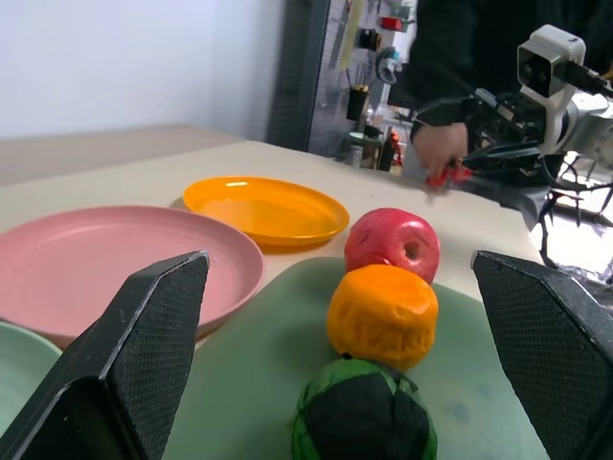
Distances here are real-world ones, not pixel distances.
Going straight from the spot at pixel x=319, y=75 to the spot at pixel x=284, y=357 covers 115.0 cm.
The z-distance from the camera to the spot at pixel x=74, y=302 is 25.2 cm.
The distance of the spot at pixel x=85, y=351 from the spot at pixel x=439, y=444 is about 19.5 cm.
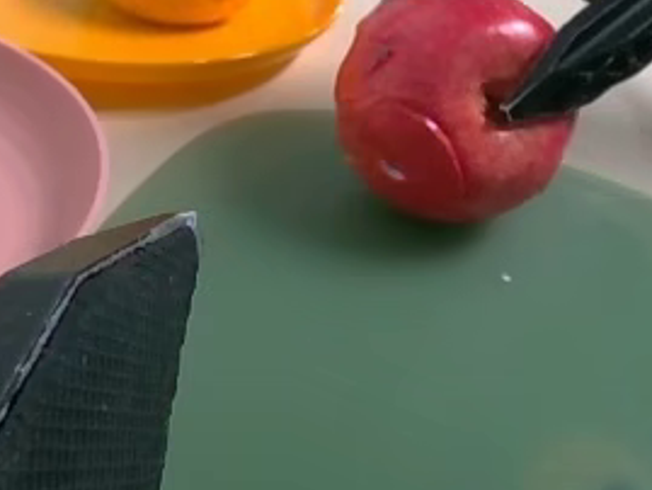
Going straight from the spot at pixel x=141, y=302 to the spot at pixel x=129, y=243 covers 0.5 cm.
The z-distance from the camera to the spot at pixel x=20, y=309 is 7.5 cm.
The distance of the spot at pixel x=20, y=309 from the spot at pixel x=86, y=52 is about 31.7 cm.
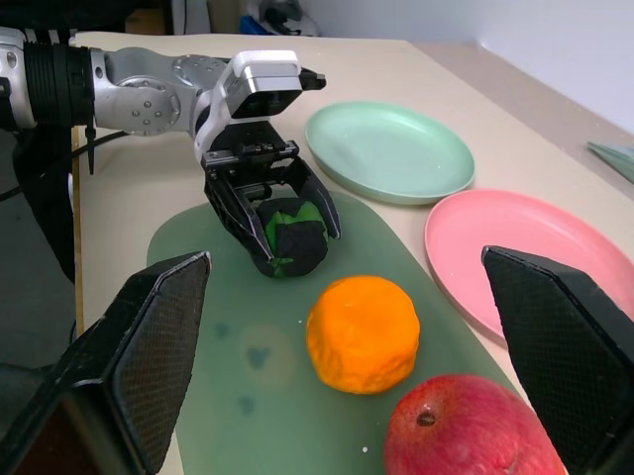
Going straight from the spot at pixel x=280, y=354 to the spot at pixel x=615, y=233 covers 38.5 cm.
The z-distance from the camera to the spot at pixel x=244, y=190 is 29.8 cm.
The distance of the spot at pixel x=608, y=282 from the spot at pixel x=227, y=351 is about 32.8 cm.
